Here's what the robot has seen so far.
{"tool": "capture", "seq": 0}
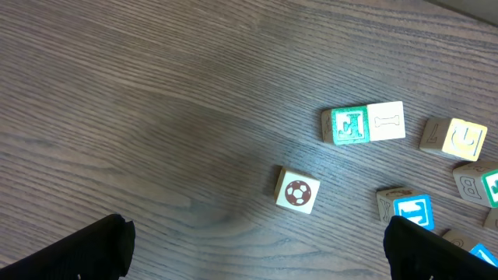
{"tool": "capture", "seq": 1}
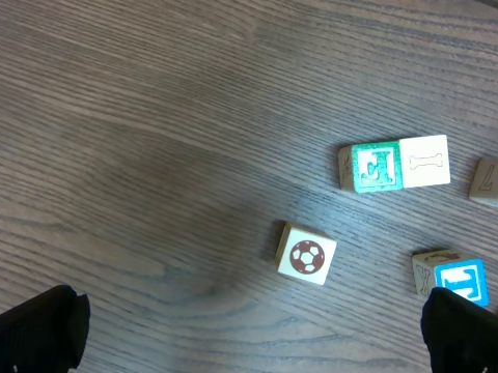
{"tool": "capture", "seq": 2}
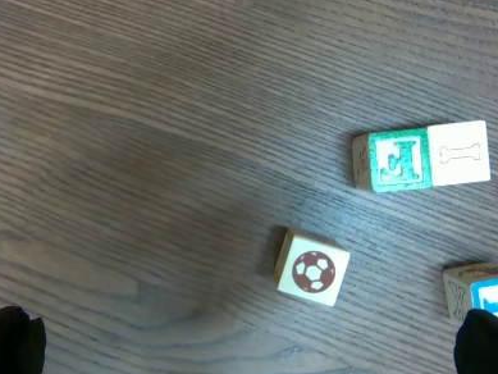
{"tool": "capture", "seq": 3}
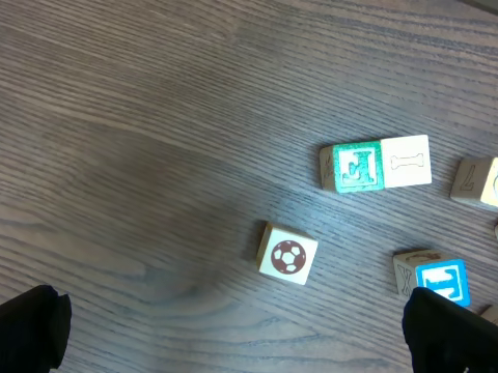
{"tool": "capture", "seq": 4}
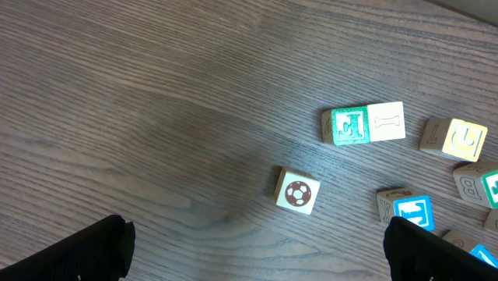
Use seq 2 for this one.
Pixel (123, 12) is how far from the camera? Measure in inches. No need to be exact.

Approx. 9 inches.

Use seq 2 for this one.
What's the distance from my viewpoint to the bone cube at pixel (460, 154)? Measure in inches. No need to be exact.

Approx. 8 inches.

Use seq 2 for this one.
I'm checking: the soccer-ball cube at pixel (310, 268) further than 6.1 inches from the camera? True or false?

True.

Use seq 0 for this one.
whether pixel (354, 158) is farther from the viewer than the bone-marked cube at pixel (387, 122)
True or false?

True.

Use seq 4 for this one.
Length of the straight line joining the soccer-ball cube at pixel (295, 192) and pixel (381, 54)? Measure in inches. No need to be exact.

Approx. 6 inches.

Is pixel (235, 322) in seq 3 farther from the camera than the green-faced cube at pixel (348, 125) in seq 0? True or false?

True.

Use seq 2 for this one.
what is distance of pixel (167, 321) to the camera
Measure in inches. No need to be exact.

Approx. 10 inches.

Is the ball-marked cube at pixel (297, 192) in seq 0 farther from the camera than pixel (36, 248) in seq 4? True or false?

False.

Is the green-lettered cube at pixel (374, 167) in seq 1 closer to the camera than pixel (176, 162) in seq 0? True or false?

True.

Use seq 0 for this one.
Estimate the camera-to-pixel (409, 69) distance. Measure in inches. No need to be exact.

Approx. 9 inches.

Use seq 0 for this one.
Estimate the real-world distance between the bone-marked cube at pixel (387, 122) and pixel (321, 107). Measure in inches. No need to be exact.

Approx. 2 inches.

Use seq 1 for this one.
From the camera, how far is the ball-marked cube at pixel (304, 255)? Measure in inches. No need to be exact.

Approx. 8 inches.

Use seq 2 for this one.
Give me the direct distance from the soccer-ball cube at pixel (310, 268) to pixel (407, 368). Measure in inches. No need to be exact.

Approx. 4 inches.

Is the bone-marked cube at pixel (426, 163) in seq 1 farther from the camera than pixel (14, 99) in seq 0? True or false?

False.

